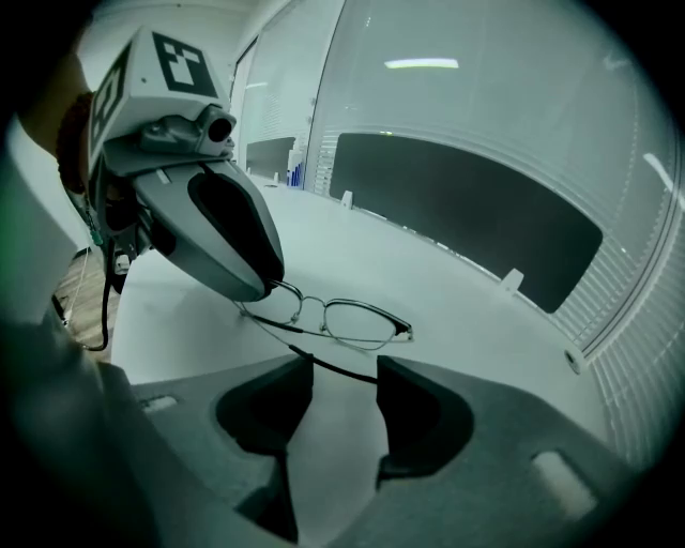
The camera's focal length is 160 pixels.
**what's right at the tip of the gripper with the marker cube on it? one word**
Glasses

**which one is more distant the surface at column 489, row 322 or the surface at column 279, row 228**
The surface at column 279, row 228.

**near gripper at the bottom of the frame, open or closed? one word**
Open

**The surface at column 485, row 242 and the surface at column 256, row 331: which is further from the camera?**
The surface at column 485, row 242.

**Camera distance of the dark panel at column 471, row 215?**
31.0 centimetres.

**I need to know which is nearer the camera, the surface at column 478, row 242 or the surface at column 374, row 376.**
The surface at column 374, row 376.

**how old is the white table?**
Can't tell the table's age from the photo.

